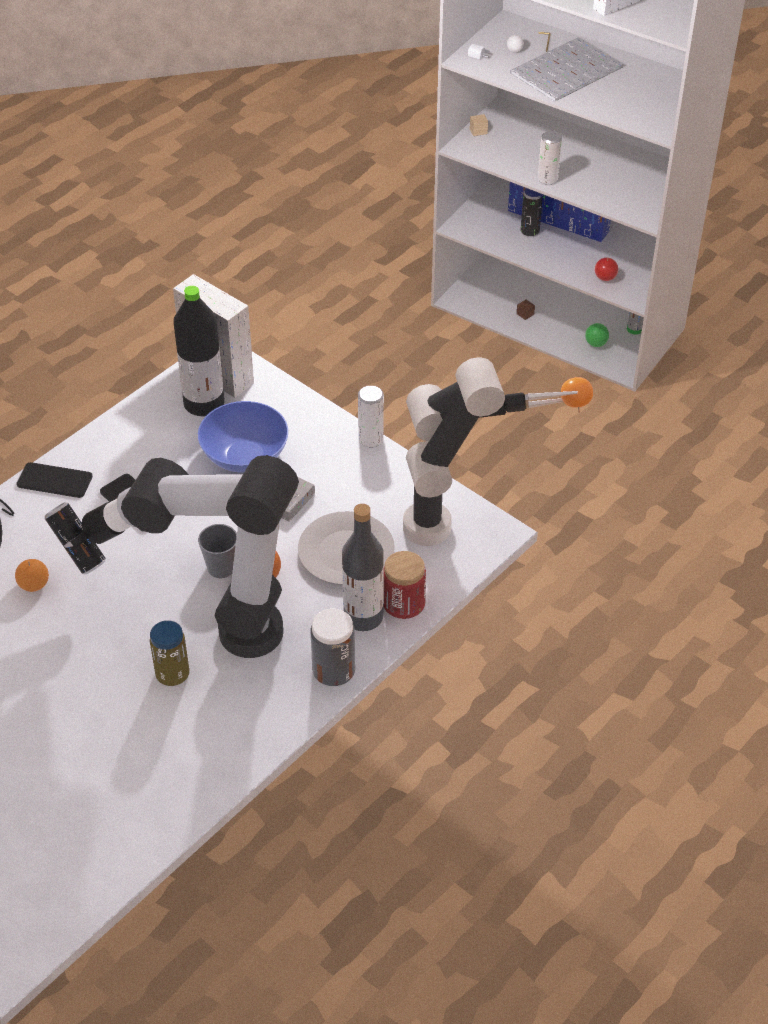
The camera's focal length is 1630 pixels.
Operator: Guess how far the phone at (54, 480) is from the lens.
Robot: 333 cm
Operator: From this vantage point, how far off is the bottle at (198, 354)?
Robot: 334 cm
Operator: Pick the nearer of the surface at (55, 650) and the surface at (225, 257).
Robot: The surface at (55, 650)
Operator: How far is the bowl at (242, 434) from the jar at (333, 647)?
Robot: 69 cm
